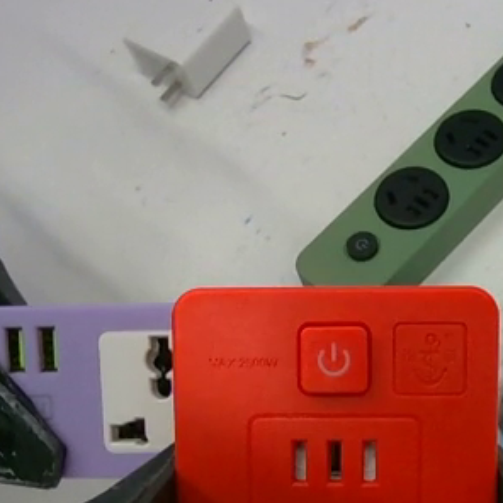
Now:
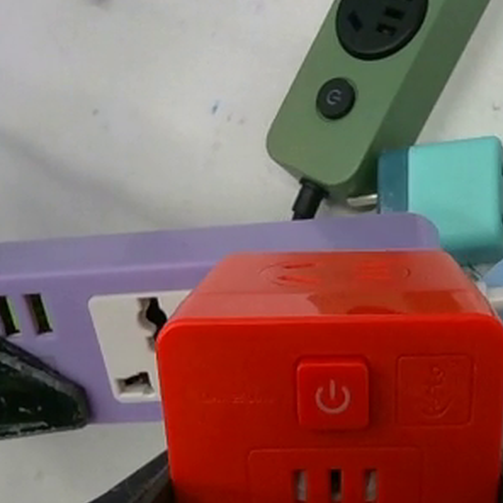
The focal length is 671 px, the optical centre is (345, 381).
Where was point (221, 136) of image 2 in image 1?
[247, 244]
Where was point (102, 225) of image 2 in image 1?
[115, 280]
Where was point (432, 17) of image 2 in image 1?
[448, 215]
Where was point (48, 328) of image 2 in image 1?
moved
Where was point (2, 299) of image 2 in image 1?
moved
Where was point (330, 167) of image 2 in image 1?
hidden
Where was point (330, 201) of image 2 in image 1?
hidden
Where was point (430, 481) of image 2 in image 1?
moved
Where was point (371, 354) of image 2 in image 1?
moved
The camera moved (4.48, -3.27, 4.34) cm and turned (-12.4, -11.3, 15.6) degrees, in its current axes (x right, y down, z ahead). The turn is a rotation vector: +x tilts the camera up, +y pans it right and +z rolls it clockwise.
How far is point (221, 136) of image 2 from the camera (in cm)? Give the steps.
Same point in image 1: (247, 244)
Lens distortion: small
Corrected for the turn = (247, 244) rotated by (12.4, 11.3, -15.6) degrees = (321, 104)
Parallax in x = 321 - 221 = 100 px
Pixels from centre = 321 - 345 = -24 px
Depth = (focal length · move right - pixels from centre · move ahead) / parallax = (671 · 4.48 - (-24) · 4.34) / 100 = (3006.08 - (-104.16)) / 100 = 3110.24 / 100 = 31.1 cm
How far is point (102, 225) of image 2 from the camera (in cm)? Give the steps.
Same point in image 1: (115, 280)
Lens distortion: small
Corrected for the turn = (115, 280) rotated by (12.4, 11.3, -15.6) degrees = (209, 184)
Parallax in x = 209 - 102 = 107 px
Pixels from centre = 209 - 345 = -136 px
Depth = (focal length · move right - pixels from centre · move ahead) / parallax = (671 · 4.48 - (-136) · 4.34) / 107 = (3006.08 - (-590.24)) / 107 = 3596.32 / 107 = 33.6 cm
